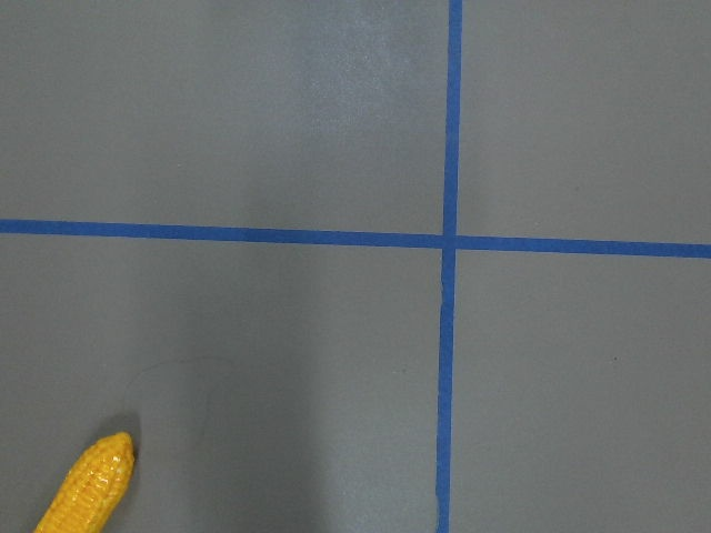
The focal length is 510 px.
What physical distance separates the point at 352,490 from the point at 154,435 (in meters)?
0.14

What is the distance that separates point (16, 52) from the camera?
1.245ft

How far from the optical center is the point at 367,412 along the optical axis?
1.196 ft

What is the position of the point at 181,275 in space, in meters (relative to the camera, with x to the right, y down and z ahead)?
(-0.126, 0.008, 0.370)

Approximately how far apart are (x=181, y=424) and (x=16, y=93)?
0.27 meters

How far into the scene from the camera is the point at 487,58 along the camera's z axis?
382 millimetres

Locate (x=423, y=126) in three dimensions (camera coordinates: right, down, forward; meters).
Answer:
(0.050, -0.103, 0.379)

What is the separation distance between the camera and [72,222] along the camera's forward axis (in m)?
0.37

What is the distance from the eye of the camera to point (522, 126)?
379 mm

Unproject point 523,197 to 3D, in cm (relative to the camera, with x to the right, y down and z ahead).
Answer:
(12.3, -5.0, 37.7)

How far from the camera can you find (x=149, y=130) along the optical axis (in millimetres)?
376

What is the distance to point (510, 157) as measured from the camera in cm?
37.8

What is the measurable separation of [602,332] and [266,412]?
0.818 ft

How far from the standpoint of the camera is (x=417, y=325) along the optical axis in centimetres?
36.9

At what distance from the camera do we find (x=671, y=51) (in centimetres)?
38.4

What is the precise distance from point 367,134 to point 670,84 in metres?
0.23

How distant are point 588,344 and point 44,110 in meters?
0.43

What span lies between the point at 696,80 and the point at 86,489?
20.28 inches
